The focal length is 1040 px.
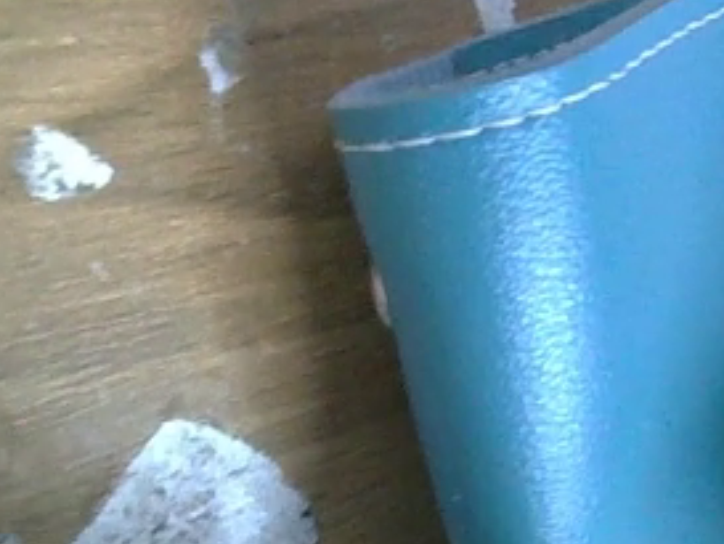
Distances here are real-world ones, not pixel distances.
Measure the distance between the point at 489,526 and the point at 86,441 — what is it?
3.0cm

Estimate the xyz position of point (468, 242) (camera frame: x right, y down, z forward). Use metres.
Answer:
(0.007, -0.002, 0.072)

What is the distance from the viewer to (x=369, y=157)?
72 millimetres

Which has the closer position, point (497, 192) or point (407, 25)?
point (497, 192)

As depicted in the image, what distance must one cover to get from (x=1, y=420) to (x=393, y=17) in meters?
0.05

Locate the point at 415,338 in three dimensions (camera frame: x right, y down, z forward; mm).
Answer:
(4, 5, 76)

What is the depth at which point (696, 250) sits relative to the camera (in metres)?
0.09

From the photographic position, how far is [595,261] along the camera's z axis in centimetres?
7.5

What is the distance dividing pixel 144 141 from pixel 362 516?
3.6cm

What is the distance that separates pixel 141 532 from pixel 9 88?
0.03 metres

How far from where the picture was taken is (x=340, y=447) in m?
0.09

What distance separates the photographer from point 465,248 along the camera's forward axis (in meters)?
0.07

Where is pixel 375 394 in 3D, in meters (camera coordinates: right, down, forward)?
(0.001, 0.011, 0.092)

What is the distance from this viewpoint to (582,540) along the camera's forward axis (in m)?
0.08

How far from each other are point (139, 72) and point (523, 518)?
0.139ft

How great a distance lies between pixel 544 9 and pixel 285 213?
1.46 inches

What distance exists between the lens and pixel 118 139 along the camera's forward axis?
77 millimetres

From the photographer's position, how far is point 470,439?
76 millimetres

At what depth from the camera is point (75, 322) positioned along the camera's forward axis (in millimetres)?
76
